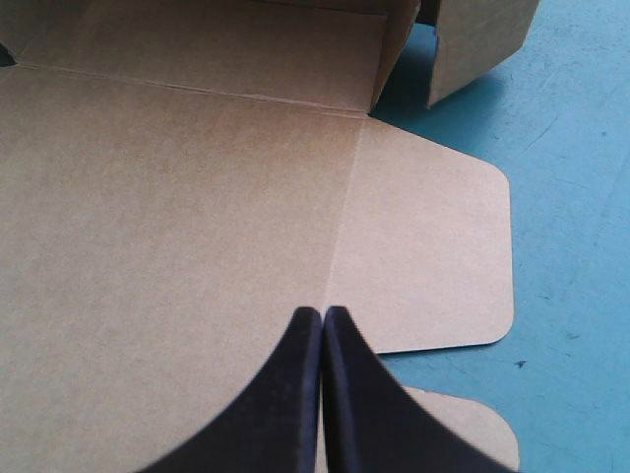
viewer distance to point (504, 334): 10.1 inches.
point (379, 140) distance from point (504, 334): 5.8 inches.
distance point (316, 319) to point (267, 323): 6.0 inches.
point (318, 153) to point (225, 406) dist: 6.6 inches.
point (379, 140) range from camera: 13.1 inches.
